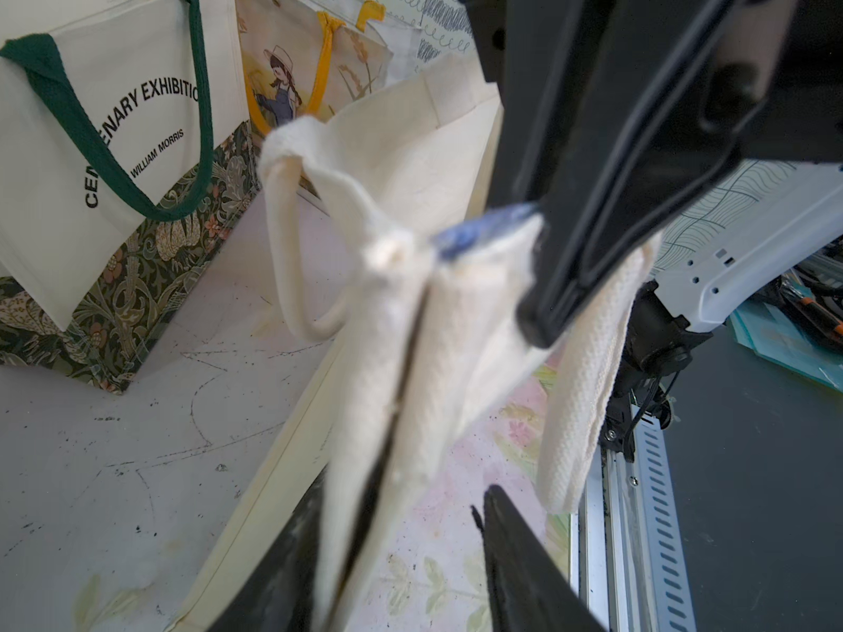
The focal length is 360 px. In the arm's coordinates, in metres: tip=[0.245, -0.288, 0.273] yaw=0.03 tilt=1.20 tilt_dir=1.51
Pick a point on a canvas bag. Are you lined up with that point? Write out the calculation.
Canvas bag: pixel (14, 211)
Where the gripper would land if lowered straight down: (406, 508)
Error right in the picture ~ -0.222 m
Error up in the picture ~ 0.155 m
Picture right, in the arm's axes = (cos(yaw), sin(yaw)) = (cos(0.03), sin(0.03)) = (1.000, 0.030)
Picture up, in the arm's axes = (-sin(yaw), cos(yaw)) = (-0.030, 1.000)
Move = error right * picture right + error up * picture up = -0.222 * (1.000, 0.030) + 0.155 * (-0.030, 1.000) = (-0.227, 0.148) m
Goal = tip + move = (0.245, -0.288) + (-0.227, 0.148) = (0.018, -0.140) m
Length of the move = sqrt((-0.227)**2 + 0.148**2) = 0.271 m
Lined up (within 0.02 m)? 0.271 >= 0.02, so no
